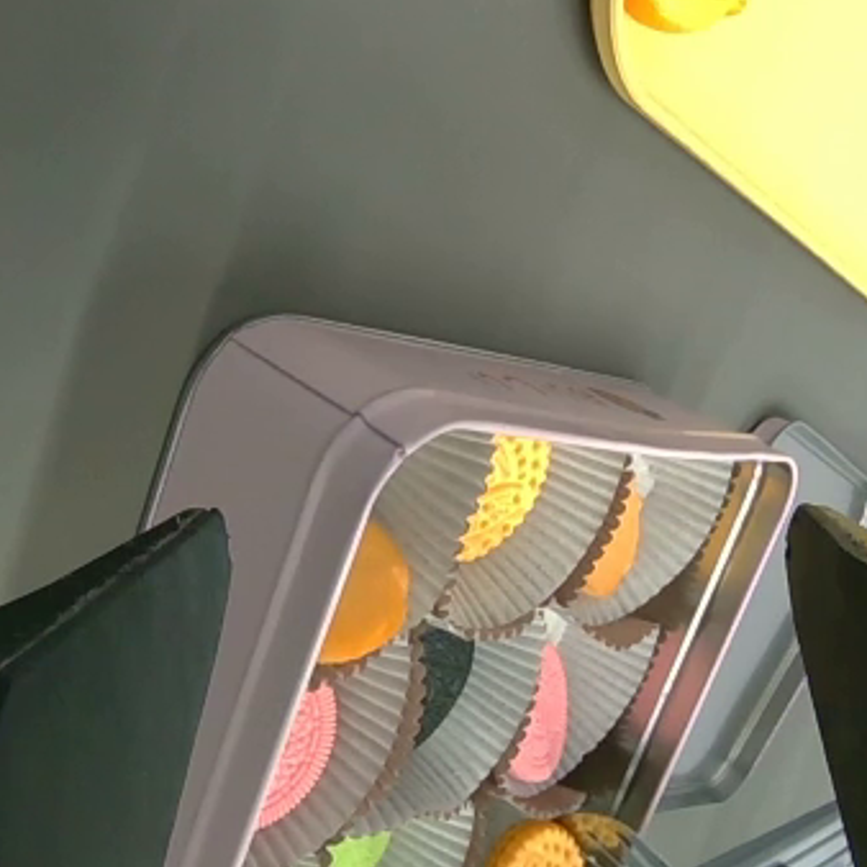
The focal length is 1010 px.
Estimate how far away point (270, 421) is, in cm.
19.4
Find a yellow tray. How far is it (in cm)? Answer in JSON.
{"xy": [801, 98], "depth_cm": 33.1}
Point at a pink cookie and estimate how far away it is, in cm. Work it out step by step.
Position in the image: (539, 752)
Edges: (528, 783), (563, 663)
Size in the image = √((563 − 528)² + (783 − 663)²) = 125 px
Actual size ≈ 4.0 cm
Distance = focal length × actual size ÷ size in the image = 1010 × 4.0 ÷ 125 = 32.3 cm
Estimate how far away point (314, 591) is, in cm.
18.1
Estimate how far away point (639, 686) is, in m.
0.343
